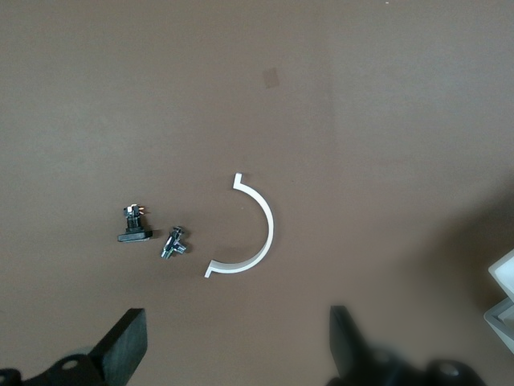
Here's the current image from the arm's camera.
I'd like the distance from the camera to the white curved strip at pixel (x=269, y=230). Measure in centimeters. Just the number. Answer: 54.4
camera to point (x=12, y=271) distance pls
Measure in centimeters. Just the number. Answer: 59.0
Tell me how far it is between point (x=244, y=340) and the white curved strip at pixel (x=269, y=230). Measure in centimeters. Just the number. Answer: 22.6
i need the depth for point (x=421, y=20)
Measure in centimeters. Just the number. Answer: 48.4
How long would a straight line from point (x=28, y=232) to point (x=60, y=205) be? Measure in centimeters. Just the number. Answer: 8.4
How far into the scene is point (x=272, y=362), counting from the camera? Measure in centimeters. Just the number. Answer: 59.8
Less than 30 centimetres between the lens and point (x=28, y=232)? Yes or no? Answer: No
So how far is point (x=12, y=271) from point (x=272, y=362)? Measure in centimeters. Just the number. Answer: 52.9
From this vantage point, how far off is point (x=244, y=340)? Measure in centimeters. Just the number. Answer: 59.3
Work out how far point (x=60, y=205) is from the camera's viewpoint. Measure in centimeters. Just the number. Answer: 56.5
